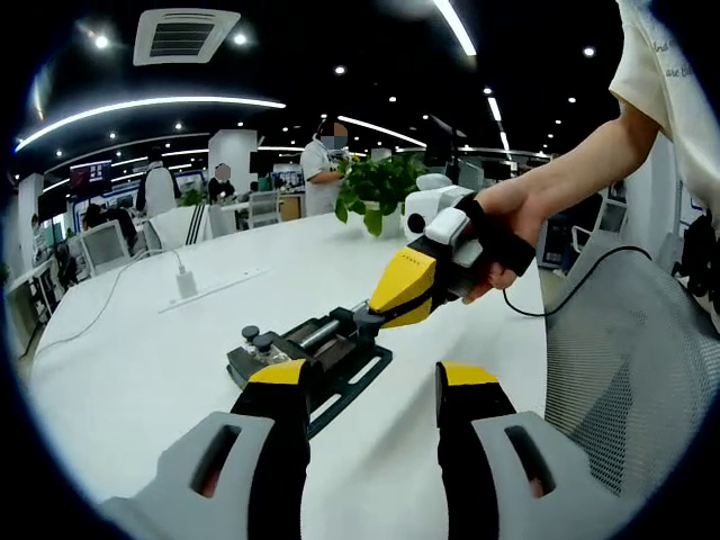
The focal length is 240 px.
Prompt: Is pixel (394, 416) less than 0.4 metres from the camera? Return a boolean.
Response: True

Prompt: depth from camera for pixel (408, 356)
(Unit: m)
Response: The camera is separated from pixel (408, 356) by 0.264 metres.

